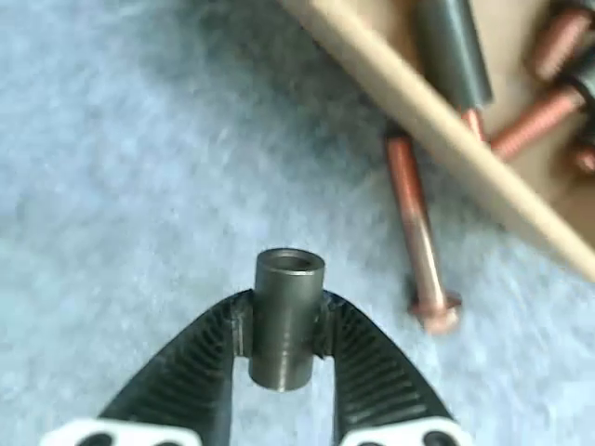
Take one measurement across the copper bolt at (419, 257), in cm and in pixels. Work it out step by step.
True size ≈ 7.1 cm
Opposite edges: (385, 145), (443, 332)
Size in pixels = √((443 − 385)² + (332 − 145)²) = 196 px
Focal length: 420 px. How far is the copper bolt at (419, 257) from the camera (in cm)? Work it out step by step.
Distance from the camera = focal length × true size / size in pixels = 420 × 7.1 / 196 = 15.2 cm
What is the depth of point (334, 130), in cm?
14.4
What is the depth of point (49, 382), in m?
0.175
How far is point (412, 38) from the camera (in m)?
0.133
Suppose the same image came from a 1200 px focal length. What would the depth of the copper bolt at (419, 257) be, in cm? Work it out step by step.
Distance from the camera = focal length × true size / size in pixels = 1200 × 7.1 / 196 = 43.5 cm
